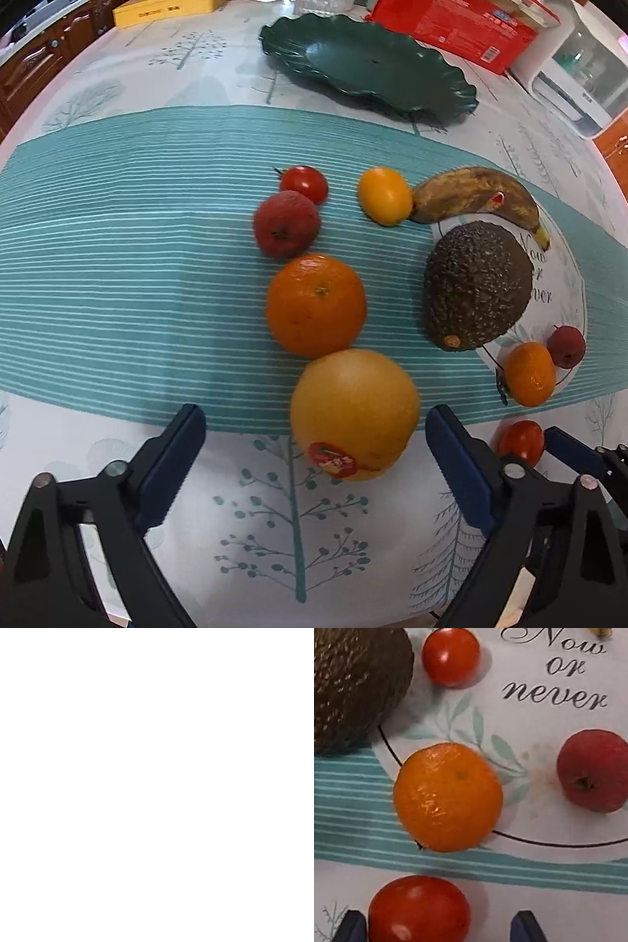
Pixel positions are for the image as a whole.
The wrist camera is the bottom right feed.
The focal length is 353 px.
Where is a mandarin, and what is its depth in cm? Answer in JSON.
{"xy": [448, 795], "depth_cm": 11.6}
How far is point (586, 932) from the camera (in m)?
0.130
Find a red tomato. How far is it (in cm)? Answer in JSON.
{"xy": [419, 921], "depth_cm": 11.4}
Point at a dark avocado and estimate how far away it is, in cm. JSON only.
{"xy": [340, 675], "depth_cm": 11.5}
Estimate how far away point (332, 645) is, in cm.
11.1
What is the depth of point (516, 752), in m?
0.152
